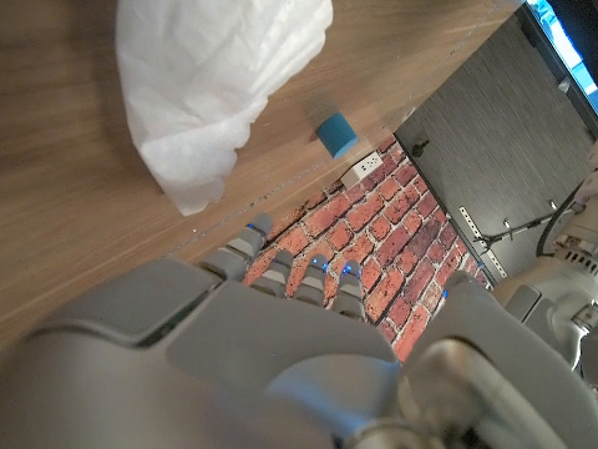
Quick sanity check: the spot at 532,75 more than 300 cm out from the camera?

No.

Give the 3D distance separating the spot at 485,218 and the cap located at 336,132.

193.8 cm.

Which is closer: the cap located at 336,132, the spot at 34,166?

The spot at 34,166.

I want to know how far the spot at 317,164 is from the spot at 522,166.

177.5 cm.

